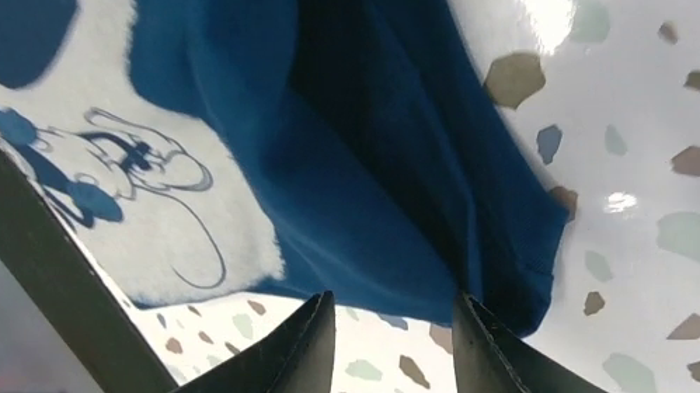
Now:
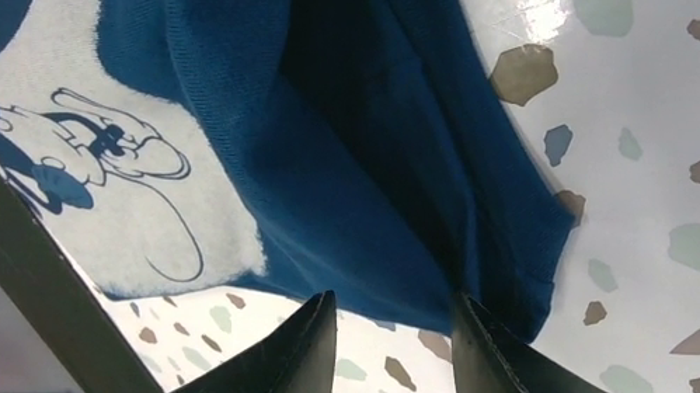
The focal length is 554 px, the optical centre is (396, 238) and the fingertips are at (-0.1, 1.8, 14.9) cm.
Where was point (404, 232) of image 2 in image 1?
[411, 230]
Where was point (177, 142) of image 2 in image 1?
[200, 156]
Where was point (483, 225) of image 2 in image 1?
[483, 223]
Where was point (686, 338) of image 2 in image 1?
[681, 324]
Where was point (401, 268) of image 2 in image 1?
[410, 264]
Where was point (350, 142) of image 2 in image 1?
[358, 149]
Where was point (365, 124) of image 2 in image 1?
[372, 132]
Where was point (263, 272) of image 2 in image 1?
[281, 277]
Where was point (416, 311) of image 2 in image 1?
[425, 304]
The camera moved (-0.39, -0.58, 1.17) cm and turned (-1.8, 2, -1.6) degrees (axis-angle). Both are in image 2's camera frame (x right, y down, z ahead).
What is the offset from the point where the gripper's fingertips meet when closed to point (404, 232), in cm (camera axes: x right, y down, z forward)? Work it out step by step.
Same point in image 1: (411, 230)
Lens distortion: small
Corrected for the turn = (411, 230) rotated by (1.8, -2, 1.6) degrees = (392, 213)
Shift in y = 213 - 232 = -19 px
Pixels from centre = 213 - 238 = -25 px
Depth = (focal length × move down - pixels from centre × move ahead) / shift = (554 × (-0.58) - (-25) × 1.17) / (-19) = (-321.32 - (-29.25)) / (-19) = -292.07 / (-19) = 15.4 cm
Right of the camera = (x - centre x) × depth / focal length = (404 - 396) × 15.4 / 554 = 0.2 cm
Down from the camera = (y - centre y) × depth / focal length = (232 - 238) × 15.4 / 554 = -0.2 cm
Offset = (right, down, depth) - fingertips = (0.2, -0.2, 15.4) - (-0.1, 1.8, 14.9) = (0.3, -2.0, 0.5) cm
Is that point where the fingertips would close? no
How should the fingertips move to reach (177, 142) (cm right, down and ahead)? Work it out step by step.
Same point in image 1: (200, 156)
Lens distortion: small, but the parallax is too slight for a reliable depth
Depth ≈ 17.9 cm
Right of the camera = (x - centre x) × depth / focal length = (177 - 396) × 17.9 / 554 = -7.1 cm
Down from the camera = (y - centre y) × depth / focal length = (142 - 238) × 17.9 / 554 = -3.1 cm
Offset = (right, down, depth) - fingertips = (-7.1, -3.1, 17.9) - (-0.1, 1.8, 14.9) = (-7.0, -4.9, 3.0) cm
Is that point where the fingertips would close? no
